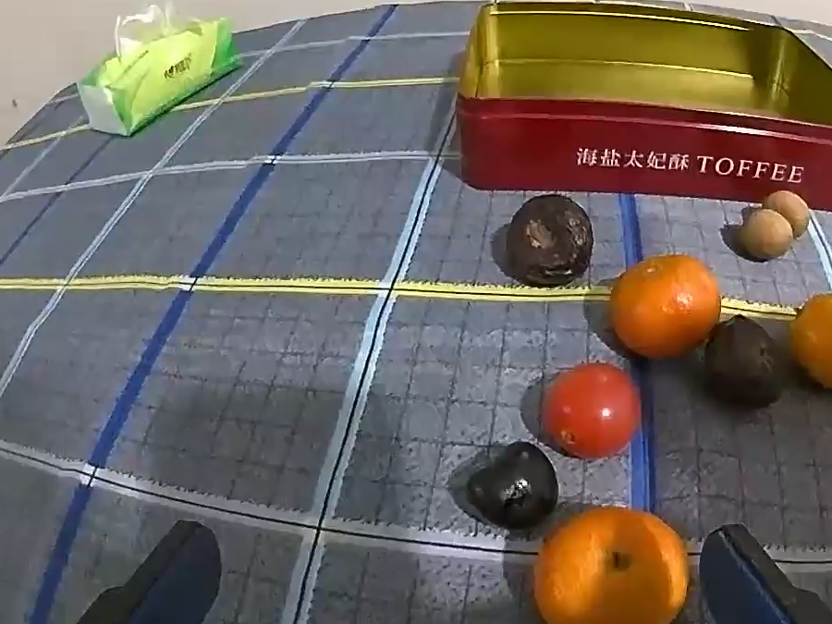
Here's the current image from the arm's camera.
Operator: With y pointing up, when moving the mouse from the orange at column 612, row 571 to the tomato at column 592, row 404, is the vertical offset positive or negative?
Robot: positive
Operator: Zoomed in at the bottom of this image and scrolling up, which of the tomato at column 592, row 404 or the orange at column 612, row 571 comes into view first?
Robot: the orange
